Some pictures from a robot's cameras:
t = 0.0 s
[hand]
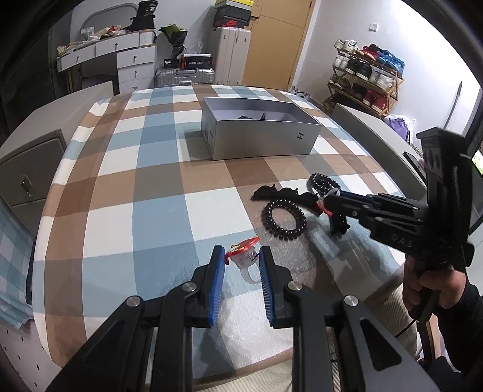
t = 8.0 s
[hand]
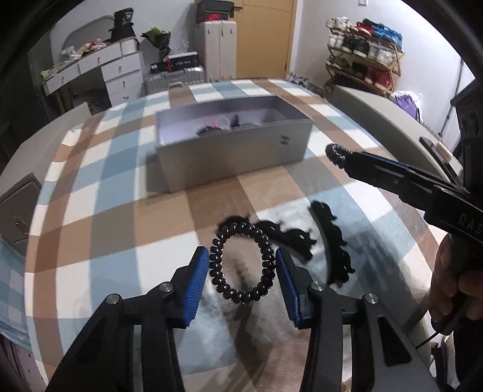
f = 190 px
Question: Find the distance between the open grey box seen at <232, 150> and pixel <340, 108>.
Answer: approximately 44.7 cm

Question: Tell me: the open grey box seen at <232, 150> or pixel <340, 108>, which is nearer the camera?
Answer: the open grey box seen at <232, 150>

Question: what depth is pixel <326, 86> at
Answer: approximately 135.5 cm

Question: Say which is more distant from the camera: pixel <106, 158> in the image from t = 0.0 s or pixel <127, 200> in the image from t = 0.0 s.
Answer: pixel <106, 158> in the image from t = 0.0 s

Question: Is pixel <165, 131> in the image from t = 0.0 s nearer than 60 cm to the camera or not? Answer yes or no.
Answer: yes

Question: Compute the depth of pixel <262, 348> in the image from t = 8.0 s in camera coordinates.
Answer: approximately 11.2 cm

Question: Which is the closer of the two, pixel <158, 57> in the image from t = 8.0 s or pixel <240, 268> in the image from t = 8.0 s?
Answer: pixel <240, 268> in the image from t = 8.0 s

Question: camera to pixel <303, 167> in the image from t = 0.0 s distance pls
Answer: approximately 28.9 cm

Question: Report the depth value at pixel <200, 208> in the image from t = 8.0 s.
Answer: approximately 19.1 cm

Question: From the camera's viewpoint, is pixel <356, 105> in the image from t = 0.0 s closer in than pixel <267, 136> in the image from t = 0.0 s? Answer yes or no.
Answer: no

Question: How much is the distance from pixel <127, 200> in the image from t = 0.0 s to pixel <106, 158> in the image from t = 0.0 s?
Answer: approximately 11.1 cm

